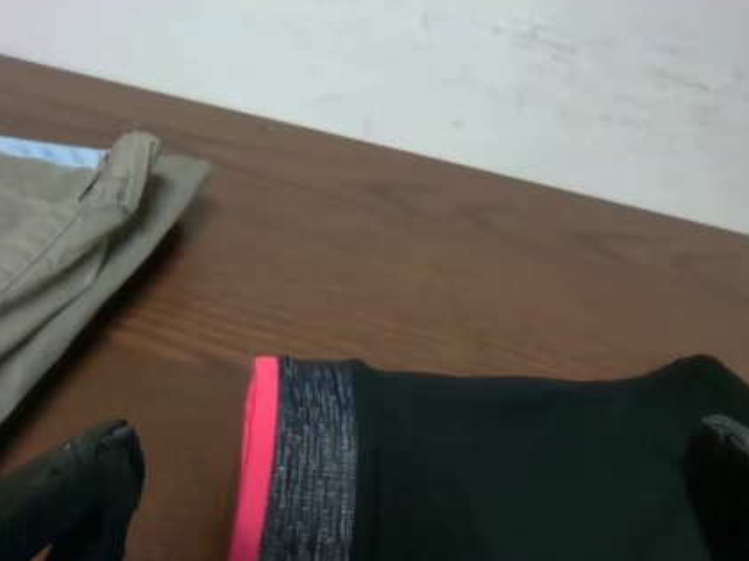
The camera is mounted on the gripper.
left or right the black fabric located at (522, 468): right
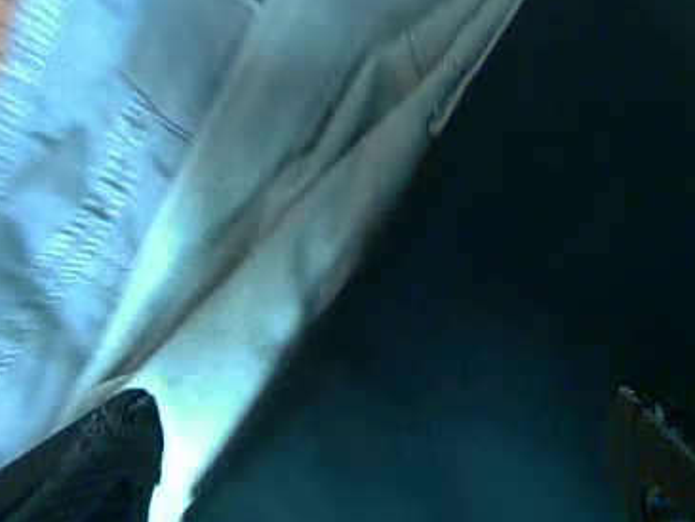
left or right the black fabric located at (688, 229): right
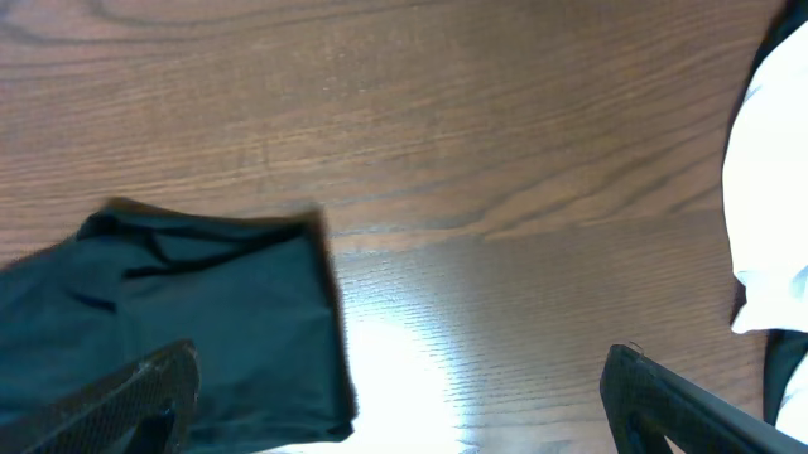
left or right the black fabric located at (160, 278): left
